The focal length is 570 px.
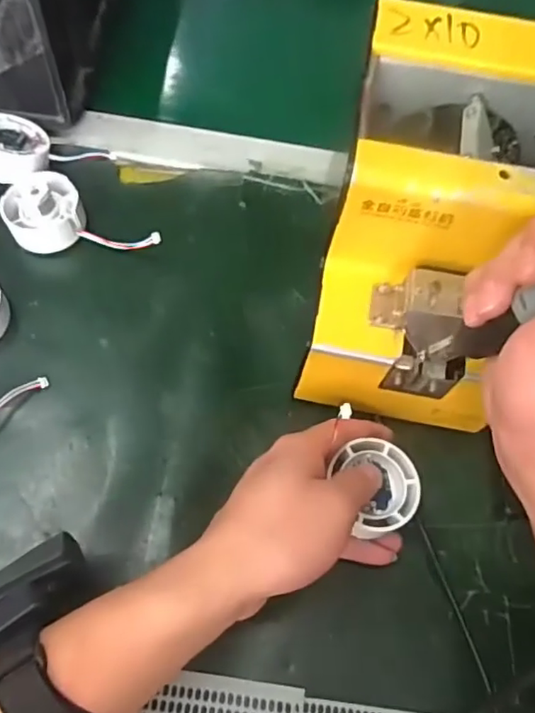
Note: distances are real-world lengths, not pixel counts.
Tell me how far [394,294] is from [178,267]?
0.170 m

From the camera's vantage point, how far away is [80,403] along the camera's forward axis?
361mm

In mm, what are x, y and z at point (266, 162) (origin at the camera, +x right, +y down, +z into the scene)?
(-4, -150, 472)

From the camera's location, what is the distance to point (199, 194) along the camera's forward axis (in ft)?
1.466

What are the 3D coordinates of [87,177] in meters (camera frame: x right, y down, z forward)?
(-0.141, -0.135, 0.446)

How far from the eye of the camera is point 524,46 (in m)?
0.318

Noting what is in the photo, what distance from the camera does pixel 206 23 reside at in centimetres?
239.4

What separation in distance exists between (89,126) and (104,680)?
1.343 ft

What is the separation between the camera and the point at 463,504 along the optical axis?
355 millimetres

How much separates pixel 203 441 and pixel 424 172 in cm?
19.6

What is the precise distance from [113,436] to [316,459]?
0.458 ft

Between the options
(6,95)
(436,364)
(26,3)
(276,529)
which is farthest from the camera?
(6,95)

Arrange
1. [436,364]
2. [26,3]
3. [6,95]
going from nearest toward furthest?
[436,364] < [26,3] < [6,95]

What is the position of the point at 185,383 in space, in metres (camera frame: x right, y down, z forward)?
(-0.057, 0.021, 0.376)

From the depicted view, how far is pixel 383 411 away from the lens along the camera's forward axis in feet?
1.204

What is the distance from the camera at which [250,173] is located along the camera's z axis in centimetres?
45.3

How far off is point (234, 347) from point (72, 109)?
243 mm

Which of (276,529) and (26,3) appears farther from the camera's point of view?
(26,3)

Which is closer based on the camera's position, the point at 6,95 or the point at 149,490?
the point at 149,490

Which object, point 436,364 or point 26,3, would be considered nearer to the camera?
point 436,364

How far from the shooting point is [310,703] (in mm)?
294

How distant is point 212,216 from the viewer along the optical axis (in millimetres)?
440

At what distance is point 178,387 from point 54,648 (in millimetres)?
179
